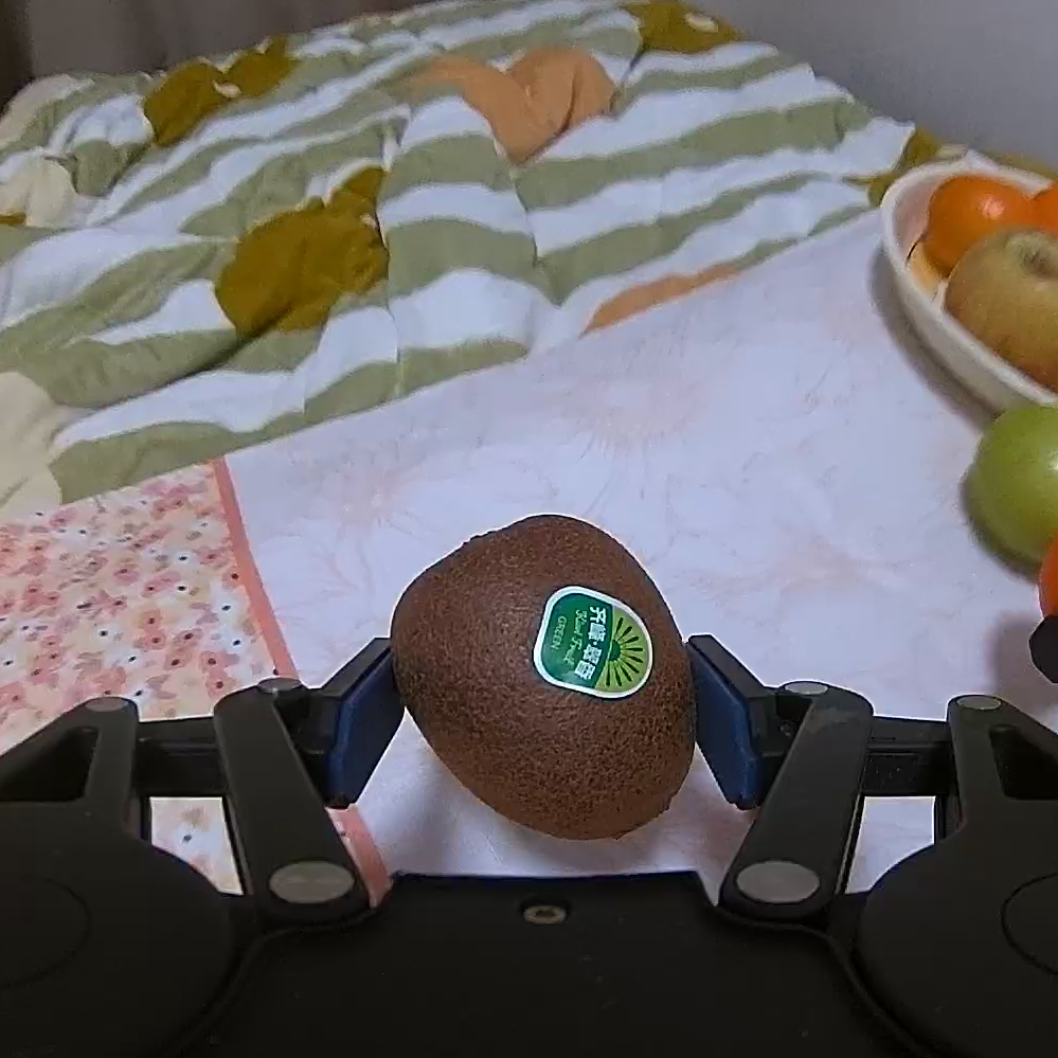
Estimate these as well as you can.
The green apple at (1041, 476) lies at a distance from the brown kiwi at (571, 763) of about 18.5 centimetres.
For the brown kiwi, the width is 4.8 centimetres.
Relative to the camera, the green apple at (1041, 476) sits at a depth of 21.6 centimetres.
